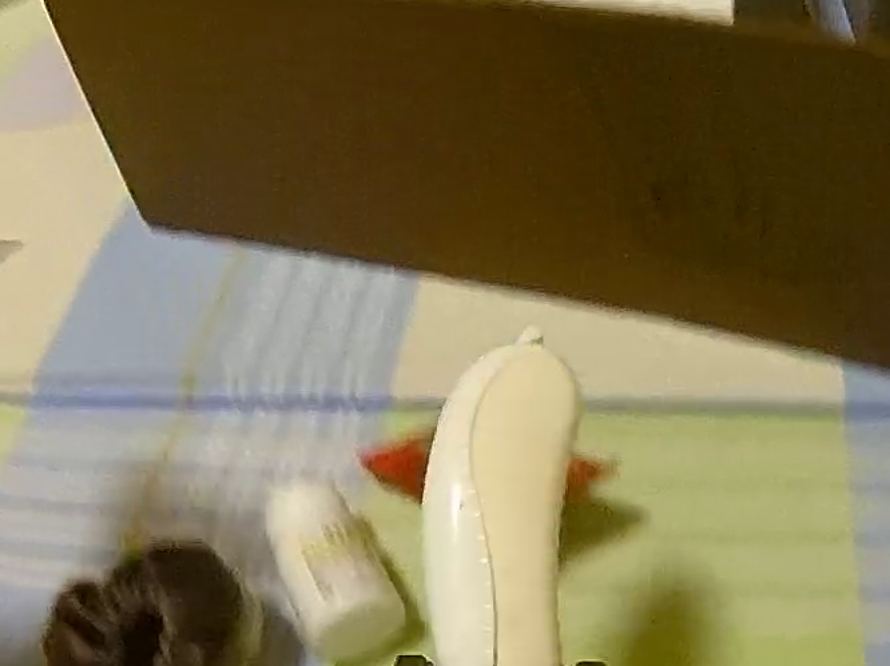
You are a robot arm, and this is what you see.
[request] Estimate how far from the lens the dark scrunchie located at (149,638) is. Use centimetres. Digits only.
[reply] 25
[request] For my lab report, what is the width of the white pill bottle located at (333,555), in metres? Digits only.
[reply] 0.03
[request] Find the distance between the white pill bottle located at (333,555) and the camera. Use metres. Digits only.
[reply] 0.26
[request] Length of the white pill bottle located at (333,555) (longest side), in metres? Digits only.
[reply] 0.06
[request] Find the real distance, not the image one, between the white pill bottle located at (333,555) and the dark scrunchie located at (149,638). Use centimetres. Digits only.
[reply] 5
